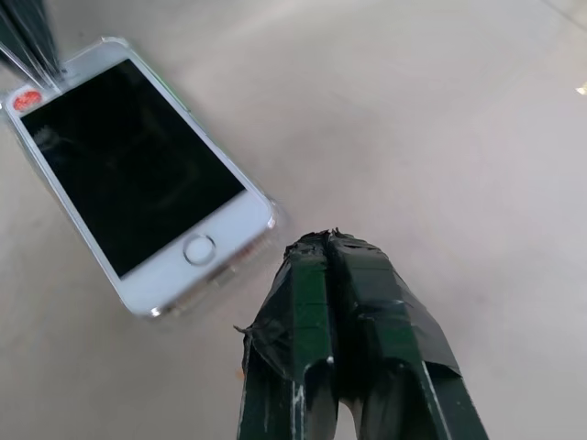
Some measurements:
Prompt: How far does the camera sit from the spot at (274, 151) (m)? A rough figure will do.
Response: 0.14 m.

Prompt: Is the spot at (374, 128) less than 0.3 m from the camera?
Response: Yes.

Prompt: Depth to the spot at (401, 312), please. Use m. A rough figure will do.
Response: 0.06 m.

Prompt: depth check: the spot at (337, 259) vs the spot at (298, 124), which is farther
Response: The spot at (298, 124).

